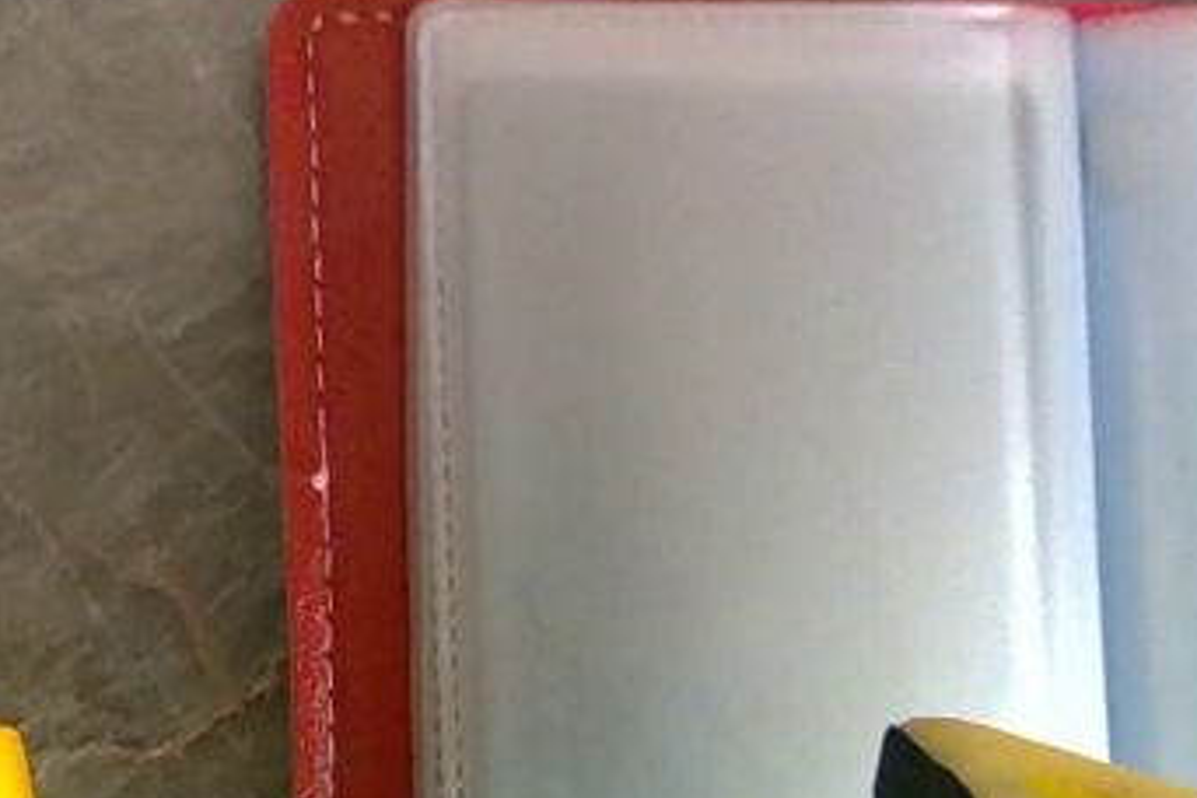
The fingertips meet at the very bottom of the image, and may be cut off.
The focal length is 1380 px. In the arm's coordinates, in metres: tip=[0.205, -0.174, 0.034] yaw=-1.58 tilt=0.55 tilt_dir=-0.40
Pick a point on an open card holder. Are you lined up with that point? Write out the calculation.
Open card holder: pixel (309, 495)
Spot straight below the gripper: (397, 738)
Gap right in the image ≈ -0.006 m
Gap up in the image ≈ 0.019 m
Image right, in the arm's axes = (cos(yaw), sin(yaw)) = (cos(-1.58), sin(-1.58)) = (-0.009, -1.000)
Image up, in the arm's axes = (-sin(yaw), cos(yaw)) = (1.000, -0.009)
Move = gap right × image right + gap up × image up = -0.006 × (-0.009, -1.000) + 0.019 × (1.000, -0.009) = (0.019, 0.006) m
Target = tip + move = (0.205, -0.174) + (0.019, 0.006) = (0.224, -0.168) m
Distance to move = √(0.019² + 0.006²) = 0.01992 m
Lined up (within 0.02 m)? 0.01992 < 0.02, so yes
